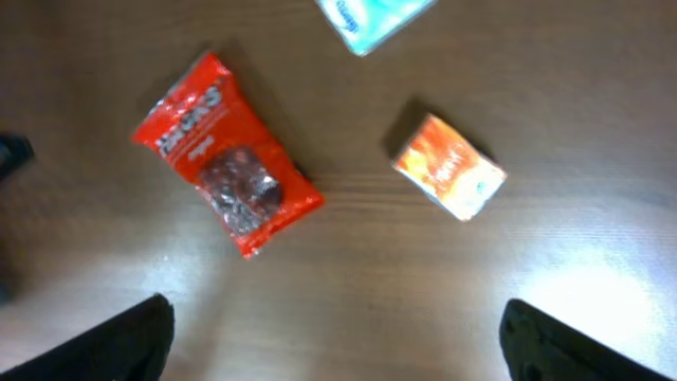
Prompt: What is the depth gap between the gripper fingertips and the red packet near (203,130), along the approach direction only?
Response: That'd be 9.2 in.

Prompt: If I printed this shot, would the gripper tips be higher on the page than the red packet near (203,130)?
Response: No.

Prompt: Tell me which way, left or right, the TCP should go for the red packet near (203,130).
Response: Left, no doubt.

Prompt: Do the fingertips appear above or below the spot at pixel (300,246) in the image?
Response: In the image, the fingertips are below the spot at pixel (300,246).

